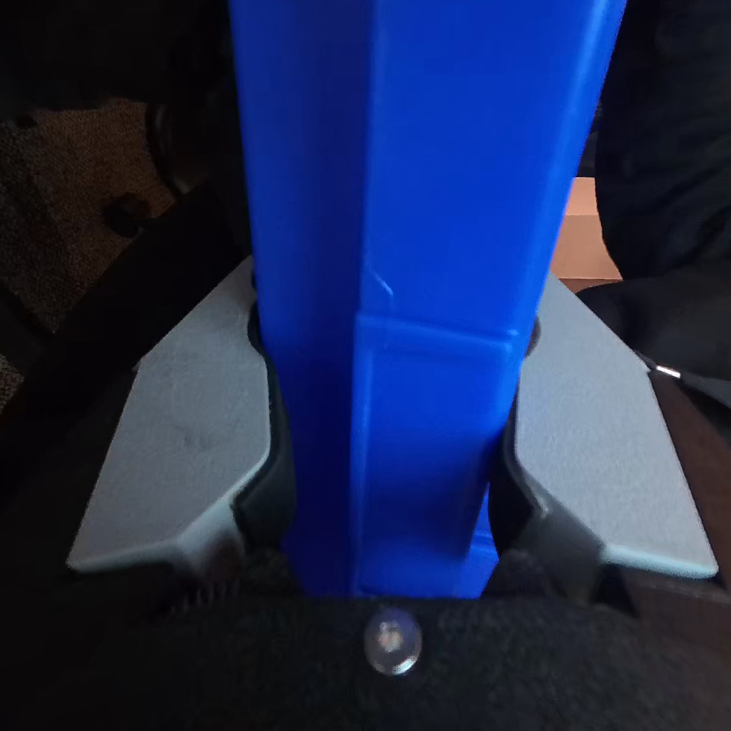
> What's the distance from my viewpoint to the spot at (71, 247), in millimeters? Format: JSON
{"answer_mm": 728}
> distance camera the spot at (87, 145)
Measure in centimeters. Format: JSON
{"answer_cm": 72.4}
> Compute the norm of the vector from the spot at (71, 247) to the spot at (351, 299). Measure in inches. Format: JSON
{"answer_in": 31.4}
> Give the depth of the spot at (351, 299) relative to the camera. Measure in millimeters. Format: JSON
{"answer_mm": 80}
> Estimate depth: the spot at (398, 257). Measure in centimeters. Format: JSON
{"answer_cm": 6.7}
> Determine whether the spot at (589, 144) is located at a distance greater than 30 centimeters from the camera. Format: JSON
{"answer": true}
